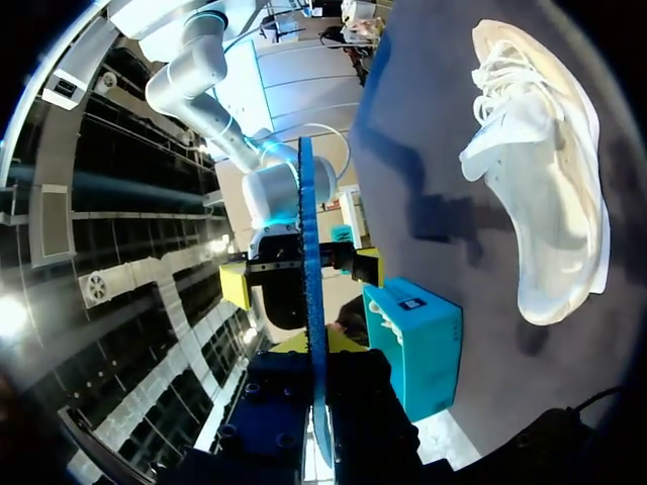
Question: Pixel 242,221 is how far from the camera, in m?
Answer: That's 2.19 m.

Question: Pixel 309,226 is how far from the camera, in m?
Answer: That's 0.09 m.

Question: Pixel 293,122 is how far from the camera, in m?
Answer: That's 1.92 m.

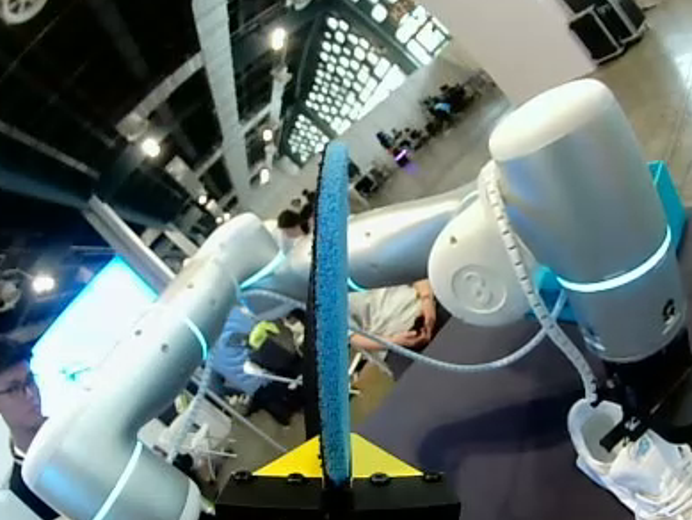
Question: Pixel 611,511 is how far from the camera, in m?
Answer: That's 0.30 m.

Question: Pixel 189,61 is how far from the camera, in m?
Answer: That's 5.33 m.

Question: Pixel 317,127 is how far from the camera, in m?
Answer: That's 7.66 m.

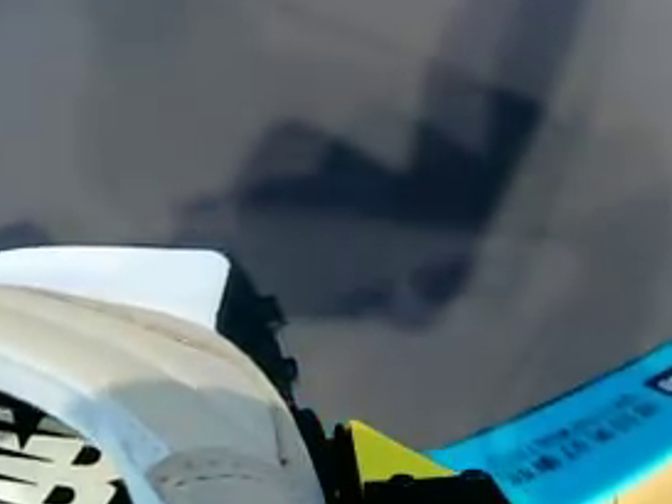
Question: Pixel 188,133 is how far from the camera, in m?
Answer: That's 0.37 m.

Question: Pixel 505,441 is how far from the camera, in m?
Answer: That's 0.37 m.

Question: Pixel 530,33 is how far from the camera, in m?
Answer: That's 0.40 m.

